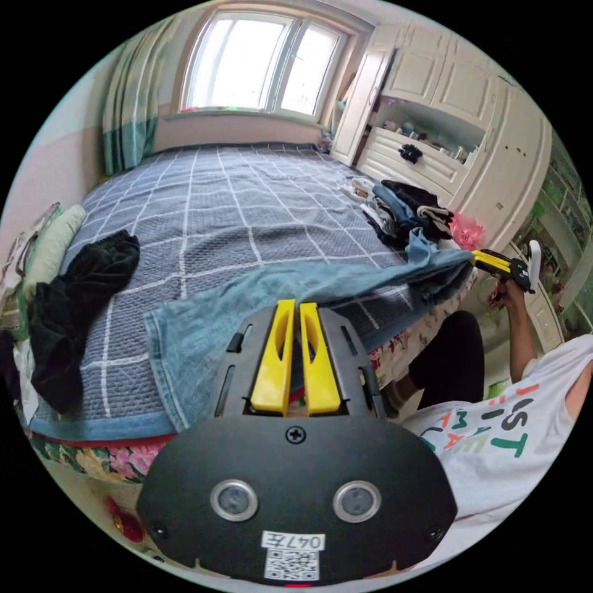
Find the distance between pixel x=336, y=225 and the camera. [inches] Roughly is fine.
26 inches.
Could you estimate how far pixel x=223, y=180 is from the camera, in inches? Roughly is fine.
Around 27 inches.
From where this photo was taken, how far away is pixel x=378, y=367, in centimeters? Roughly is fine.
Roughly 33 centimeters.
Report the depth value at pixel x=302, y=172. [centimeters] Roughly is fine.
104 centimeters or so.
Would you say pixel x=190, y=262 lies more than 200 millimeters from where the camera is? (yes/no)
Yes.
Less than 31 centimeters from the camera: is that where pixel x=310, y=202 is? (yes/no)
No.
